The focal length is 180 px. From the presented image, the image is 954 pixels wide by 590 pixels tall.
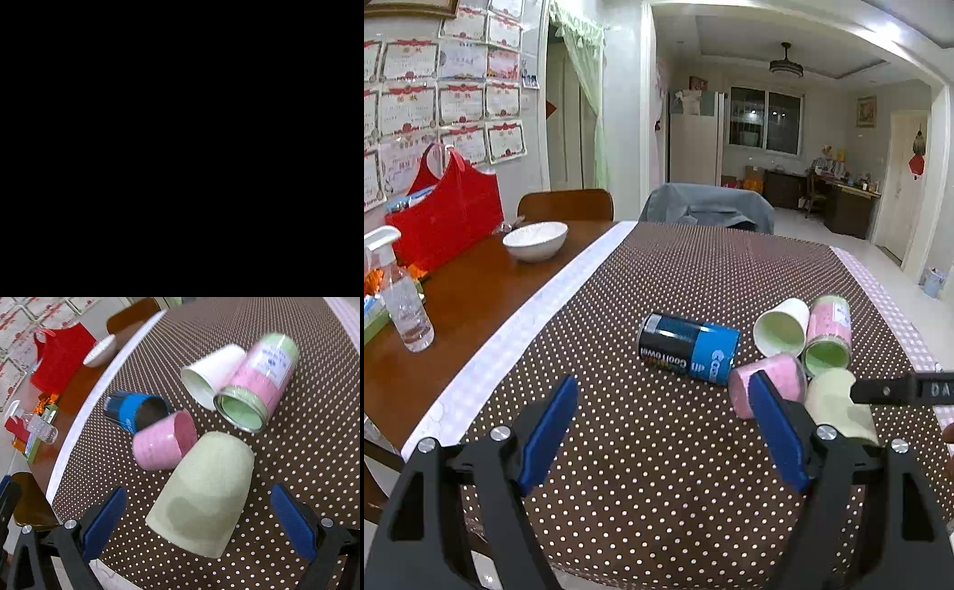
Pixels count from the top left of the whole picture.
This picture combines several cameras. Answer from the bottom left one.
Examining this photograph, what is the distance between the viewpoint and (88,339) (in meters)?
0.805

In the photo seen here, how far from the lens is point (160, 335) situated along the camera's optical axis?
478 millimetres

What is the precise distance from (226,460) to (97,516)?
10.4 centimetres

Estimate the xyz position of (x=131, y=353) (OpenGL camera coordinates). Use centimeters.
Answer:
(-15.9, 28.0, -50.5)

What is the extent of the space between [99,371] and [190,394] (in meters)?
0.473

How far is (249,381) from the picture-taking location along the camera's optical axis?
0.164m

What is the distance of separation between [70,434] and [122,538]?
0.356 meters

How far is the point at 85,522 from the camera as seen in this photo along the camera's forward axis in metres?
0.074

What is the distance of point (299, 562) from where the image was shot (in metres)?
0.118

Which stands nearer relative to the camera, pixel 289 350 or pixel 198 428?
pixel 289 350

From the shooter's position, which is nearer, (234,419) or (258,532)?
(258,532)

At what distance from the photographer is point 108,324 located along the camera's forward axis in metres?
0.916

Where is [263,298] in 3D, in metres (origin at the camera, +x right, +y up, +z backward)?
(0.234, 0.428, -0.358)

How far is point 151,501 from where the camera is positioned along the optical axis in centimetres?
23.1

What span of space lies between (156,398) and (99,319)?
1290mm

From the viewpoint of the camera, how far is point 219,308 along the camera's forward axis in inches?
16.32

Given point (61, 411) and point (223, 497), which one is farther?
point (61, 411)

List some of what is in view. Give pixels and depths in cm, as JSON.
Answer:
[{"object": "brown dotted tablecloth", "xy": [314, 459], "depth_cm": 15.6}, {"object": "pale green cup", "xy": [206, 497], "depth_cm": 12.9}, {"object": "white paper cup", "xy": [212, 375], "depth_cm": 20.2}, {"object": "pink-and-green tin", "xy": [259, 380], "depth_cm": 16.3}, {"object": "pink cup", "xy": [163, 441], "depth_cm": 19.8}]
